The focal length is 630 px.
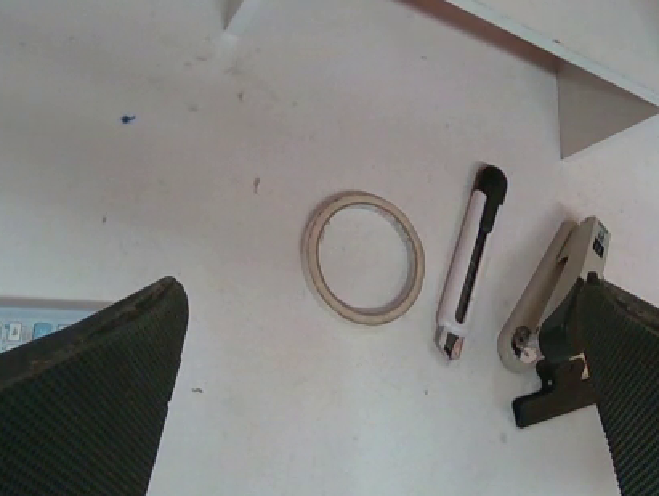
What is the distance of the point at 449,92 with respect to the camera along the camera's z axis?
1.705ft

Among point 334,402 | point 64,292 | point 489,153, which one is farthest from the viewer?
point 489,153

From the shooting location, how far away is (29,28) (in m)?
0.380

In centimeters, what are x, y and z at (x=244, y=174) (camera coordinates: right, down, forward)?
(-5.5, -4.9, 41.8)

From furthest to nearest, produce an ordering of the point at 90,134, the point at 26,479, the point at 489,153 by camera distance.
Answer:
the point at 489,153 → the point at 90,134 → the point at 26,479

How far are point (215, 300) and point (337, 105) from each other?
0.173 metres

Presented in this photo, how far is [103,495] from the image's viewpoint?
115mm

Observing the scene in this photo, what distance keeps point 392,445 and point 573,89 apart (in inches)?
14.42

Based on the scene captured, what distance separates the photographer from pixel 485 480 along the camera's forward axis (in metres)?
0.443

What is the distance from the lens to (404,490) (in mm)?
414

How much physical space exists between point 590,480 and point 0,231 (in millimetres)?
446

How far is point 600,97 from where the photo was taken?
1.742 feet

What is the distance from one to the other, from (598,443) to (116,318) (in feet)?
1.574

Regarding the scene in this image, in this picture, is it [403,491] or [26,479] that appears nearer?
[26,479]

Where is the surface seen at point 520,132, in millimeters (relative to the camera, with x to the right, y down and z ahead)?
(171, -103, 547)

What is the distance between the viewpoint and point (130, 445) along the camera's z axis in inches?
4.92

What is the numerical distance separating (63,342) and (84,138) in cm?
29.8

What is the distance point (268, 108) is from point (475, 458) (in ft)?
0.934

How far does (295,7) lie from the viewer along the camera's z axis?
1.543 ft

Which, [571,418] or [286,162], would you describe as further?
[571,418]

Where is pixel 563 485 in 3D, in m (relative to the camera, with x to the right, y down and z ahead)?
(0.178, 0.180, 0.473)

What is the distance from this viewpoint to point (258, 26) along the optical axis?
0.451 m
